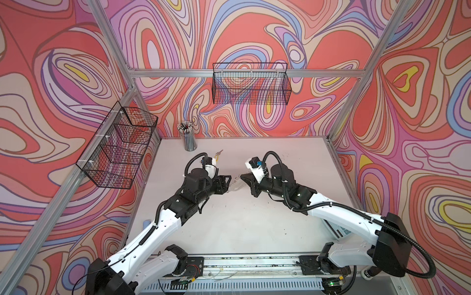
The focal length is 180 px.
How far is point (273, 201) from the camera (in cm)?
69.0
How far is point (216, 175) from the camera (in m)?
0.644
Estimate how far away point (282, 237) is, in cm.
83.3
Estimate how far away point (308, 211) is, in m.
0.550
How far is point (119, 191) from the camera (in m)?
0.859
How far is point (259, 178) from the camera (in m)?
0.665
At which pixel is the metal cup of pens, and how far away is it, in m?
(186, 128), 1.036 m
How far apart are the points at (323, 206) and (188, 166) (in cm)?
41.8
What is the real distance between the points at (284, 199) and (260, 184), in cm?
11.7
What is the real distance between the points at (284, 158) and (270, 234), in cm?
47.7
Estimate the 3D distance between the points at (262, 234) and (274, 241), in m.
0.062
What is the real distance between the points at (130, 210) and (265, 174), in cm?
76.3
